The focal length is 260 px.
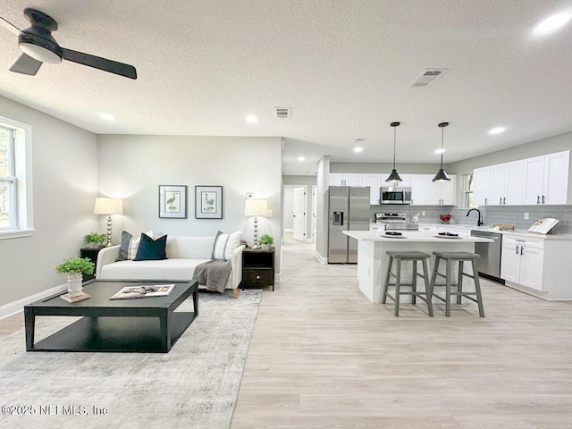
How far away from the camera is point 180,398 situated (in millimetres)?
1743

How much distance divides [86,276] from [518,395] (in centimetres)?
516

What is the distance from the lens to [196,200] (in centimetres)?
452

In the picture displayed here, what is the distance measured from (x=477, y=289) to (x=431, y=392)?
1899 millimetres

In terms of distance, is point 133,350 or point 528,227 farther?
point 528,227

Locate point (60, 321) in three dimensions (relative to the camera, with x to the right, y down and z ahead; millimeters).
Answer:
(-2480, 1174, 2869)

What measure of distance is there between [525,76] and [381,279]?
2.60 m

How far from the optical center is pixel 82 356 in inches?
86.0

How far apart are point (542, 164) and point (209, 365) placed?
5.55m

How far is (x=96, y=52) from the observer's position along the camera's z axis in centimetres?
210

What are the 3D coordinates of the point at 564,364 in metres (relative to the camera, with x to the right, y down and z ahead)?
(2.33, 1.26, 2.19)

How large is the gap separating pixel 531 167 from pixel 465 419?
15.1 feet

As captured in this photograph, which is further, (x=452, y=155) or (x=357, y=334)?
(x=452, y=155)

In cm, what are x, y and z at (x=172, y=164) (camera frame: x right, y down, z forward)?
(-196, -86, 452)

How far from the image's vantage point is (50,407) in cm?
165

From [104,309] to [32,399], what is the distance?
2.20 ft

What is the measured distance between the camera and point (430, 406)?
5.59ft

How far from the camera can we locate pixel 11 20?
1758 millimetres

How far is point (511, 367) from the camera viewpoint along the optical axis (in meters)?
2.12

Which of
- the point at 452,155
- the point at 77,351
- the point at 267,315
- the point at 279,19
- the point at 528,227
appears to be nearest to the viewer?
the point at 279,19

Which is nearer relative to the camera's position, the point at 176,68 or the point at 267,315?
the point at 176,68

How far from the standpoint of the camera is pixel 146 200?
14.8 feet

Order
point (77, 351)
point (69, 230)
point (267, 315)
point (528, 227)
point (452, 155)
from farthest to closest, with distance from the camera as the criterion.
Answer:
point (452, 155), point (528, 227), point (69, 230), point (267, 315), point (77, 351)
